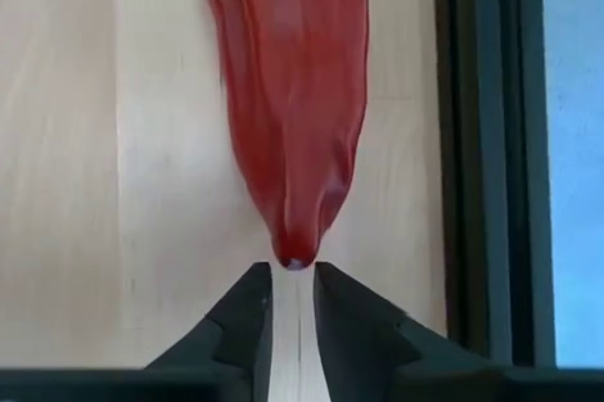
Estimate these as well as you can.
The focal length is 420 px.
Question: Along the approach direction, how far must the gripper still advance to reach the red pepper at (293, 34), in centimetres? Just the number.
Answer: 2.5

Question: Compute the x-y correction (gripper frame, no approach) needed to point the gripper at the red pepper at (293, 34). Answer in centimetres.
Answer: 0.3 to the right, 6.4 up

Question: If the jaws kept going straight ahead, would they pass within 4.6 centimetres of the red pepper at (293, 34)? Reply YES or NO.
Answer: NO

